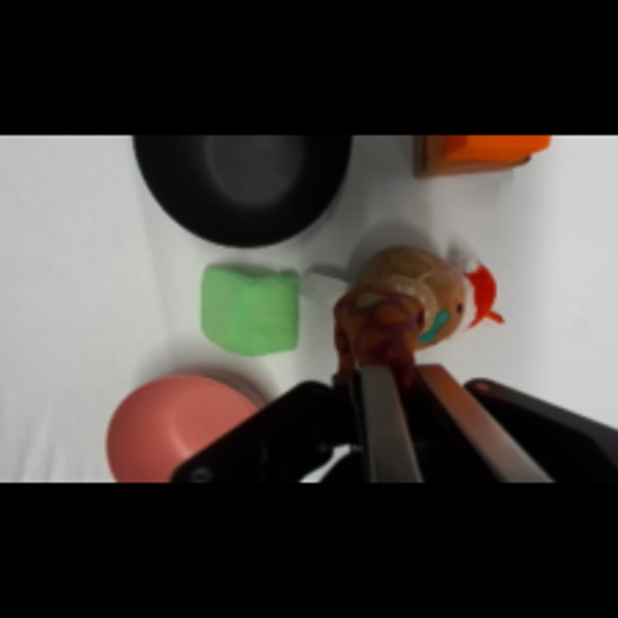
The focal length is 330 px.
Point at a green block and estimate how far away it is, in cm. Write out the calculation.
Location: (246, 313)
Edges: (202, 311), (296, 311)
Span in the image = 296 − 202 = 94 px
Physical span ≈ 9.5 cm
Depth = focal length × physical span ÷ span in the image = 330 × 9.5 ÷ 94 = 33.4 cm
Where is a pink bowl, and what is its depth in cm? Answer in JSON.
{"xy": [164, 423], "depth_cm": 37.9}
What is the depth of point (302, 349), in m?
0.363
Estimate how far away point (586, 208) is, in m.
0.320
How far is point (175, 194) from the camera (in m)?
0.290
